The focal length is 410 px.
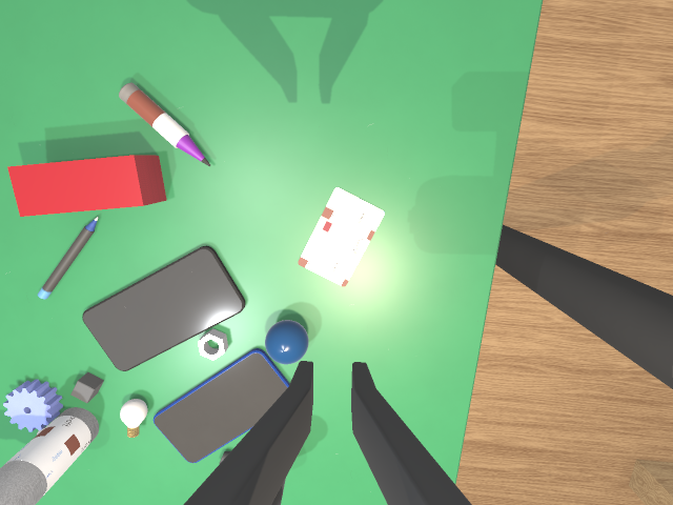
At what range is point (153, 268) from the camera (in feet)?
1.366

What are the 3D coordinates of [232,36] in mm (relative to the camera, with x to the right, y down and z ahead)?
(-92, -192, 367)

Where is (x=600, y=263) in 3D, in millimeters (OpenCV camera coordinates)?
(837, 35, 1308)

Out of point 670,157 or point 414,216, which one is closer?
point 414,216

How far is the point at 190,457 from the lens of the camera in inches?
17.90

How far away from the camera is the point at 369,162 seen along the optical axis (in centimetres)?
38.9

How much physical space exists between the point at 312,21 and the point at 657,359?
47.8 cm

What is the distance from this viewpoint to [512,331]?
136.5cm

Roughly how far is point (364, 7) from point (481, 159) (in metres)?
0.170

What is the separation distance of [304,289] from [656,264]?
1370mm

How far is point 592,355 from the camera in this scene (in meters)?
1.377

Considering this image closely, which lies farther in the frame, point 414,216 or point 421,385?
point 421,385

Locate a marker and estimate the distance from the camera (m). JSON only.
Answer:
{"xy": [160, 120], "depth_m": 0.367}

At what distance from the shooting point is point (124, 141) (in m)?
0.389

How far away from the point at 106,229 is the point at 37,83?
0.472ft

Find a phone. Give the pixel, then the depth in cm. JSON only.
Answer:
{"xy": [164, 308], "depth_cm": 41.7}

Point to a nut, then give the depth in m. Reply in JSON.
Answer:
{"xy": [208, 349], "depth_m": 0.428}

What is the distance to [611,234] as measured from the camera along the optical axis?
1287 millimetres

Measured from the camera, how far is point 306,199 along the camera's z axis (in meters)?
0.398

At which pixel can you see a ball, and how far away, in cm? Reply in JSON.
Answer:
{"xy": [286, 342], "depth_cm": 38.7}

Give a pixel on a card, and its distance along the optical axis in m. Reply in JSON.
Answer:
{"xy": [341, 237], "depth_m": 0.404}

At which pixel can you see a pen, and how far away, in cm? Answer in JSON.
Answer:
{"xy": [67, 260], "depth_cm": 40.7}

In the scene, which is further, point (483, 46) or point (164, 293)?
point (164, 293)
